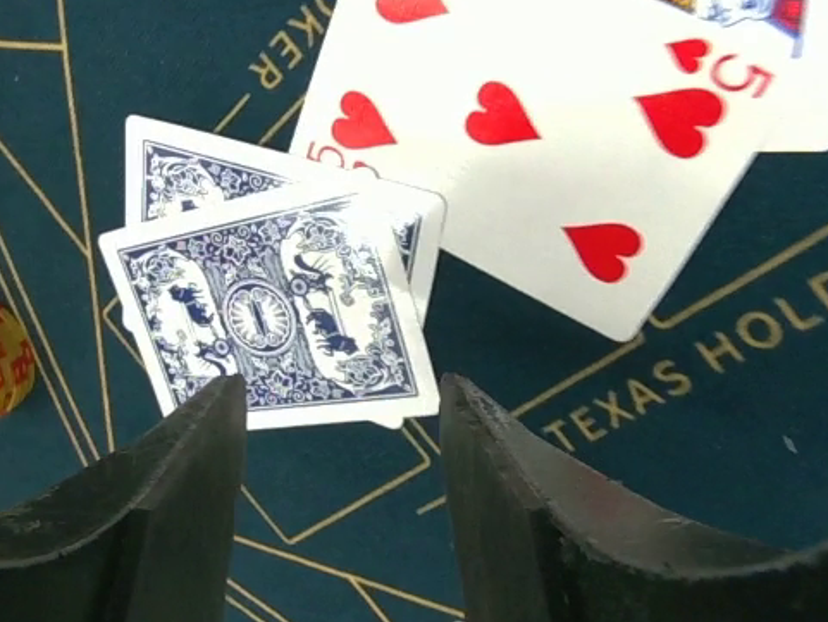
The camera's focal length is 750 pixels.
Input: Q: lateral offset of the blue-backed card @ (262, 278) from the end effector's fingertips.
Output: 1.9 cm left
Input: Please tell me the depth of the blue-backed card @ (262, 278) as seen from the camera.
Output: roughly 19.4 cm
